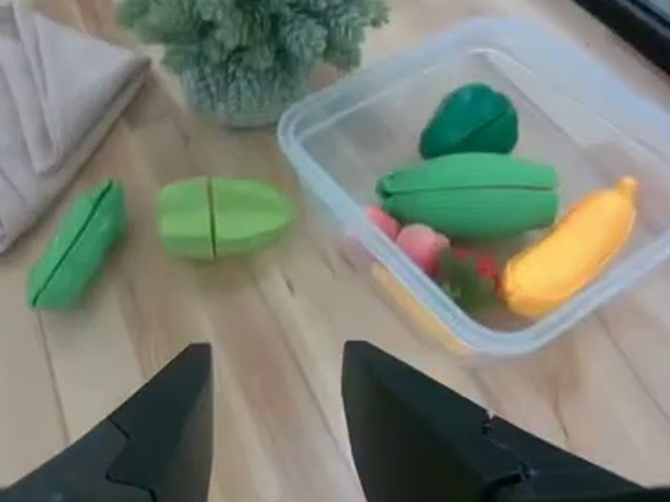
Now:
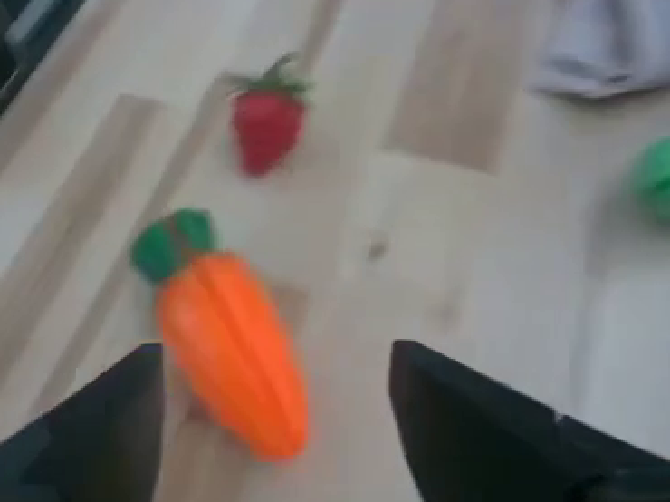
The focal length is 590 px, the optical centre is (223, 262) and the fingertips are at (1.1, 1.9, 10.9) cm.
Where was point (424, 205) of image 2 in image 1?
out of view
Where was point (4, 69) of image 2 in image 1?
out of view
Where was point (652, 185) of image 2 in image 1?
[32, 304]
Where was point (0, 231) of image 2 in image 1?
out of view
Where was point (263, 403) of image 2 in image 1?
out of view
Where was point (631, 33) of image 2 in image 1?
out of view
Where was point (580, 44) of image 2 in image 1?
out of view
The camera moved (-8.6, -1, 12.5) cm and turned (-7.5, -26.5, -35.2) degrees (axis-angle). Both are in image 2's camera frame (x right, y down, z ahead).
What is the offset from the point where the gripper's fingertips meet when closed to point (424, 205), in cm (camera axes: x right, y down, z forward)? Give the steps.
Match in image 1: out of view, so can't triangulate
Estimated depth ≈ 23.6 cm
Right of the camera = (x - centre x) · depth / focal length = (424 - 223) · 23.6 / 590 = 8.0 cm
Down from the camera = (y - centre y) · depth / focal length = (205 - 262) · 23.6 / 590 = -2.3 cm
Offset = (right, down, depth) - fingertips = (8.0, -2.3, 23.6) - (1.1, 1.9, 10.9) = (6.9, -4.2, 12.7) cm
If I closed now, would that point be between the fingertips? no
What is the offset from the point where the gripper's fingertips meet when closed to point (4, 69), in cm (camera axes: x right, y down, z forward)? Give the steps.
Match in image 1: out of view, so can't triangulate
Estimated depth ≈ 28.7 cm
Right of the camera = (x - centre x) · depth / focal length = (4 - 223) · 28.7 / 590 = -10.7 cm
Down from the camera = (y - centre y) · depth / focal length = (69 - 262) · 28.7 / 590 = -9.4 cm
Offset = (right, down, depth) - fingertips = (-10.7, -9.4, 28.7) - (1.1, 1.9, 10.9) = (-11.8, -11.3, 17.8) cm
If I closed now, would that point be between the fingertips? no
